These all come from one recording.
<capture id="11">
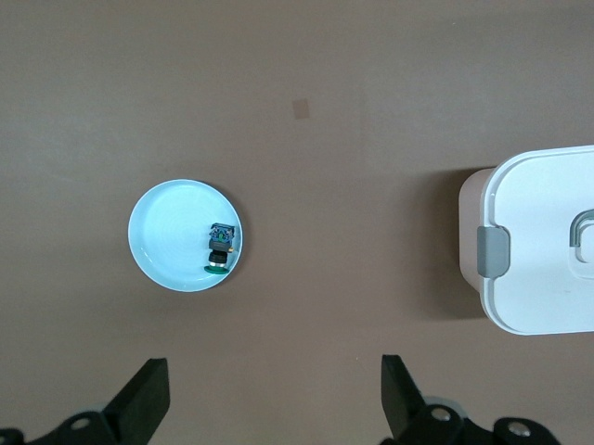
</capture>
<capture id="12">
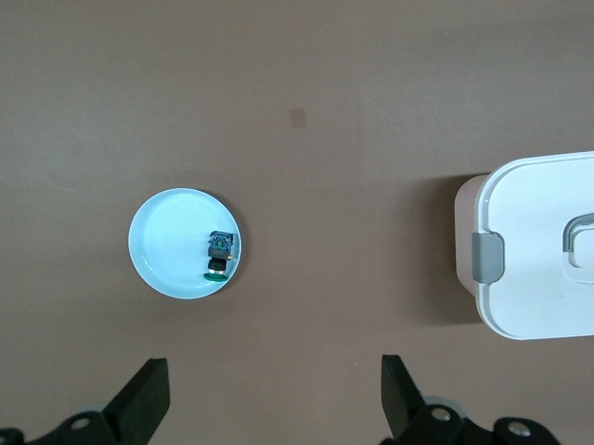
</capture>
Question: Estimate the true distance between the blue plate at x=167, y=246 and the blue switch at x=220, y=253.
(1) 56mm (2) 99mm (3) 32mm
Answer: 2

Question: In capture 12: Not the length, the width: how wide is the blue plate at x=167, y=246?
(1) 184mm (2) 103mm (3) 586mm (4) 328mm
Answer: 1

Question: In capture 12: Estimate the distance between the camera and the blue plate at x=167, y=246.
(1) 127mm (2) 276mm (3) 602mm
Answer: 3

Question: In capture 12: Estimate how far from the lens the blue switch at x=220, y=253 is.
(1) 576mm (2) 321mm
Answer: 1

